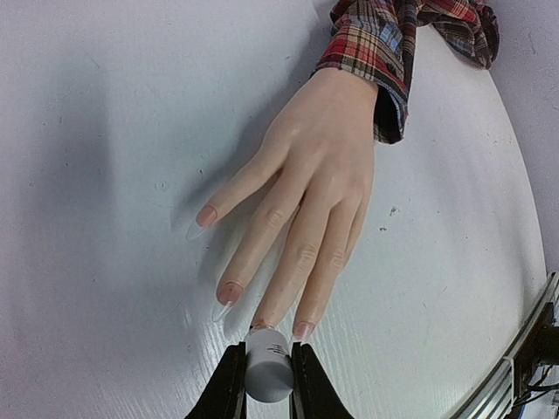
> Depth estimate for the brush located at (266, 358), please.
7.8 centimetres.
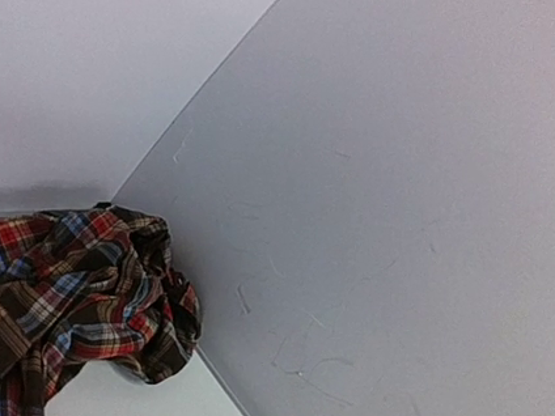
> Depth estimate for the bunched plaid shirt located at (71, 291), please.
46.7 centimetres.
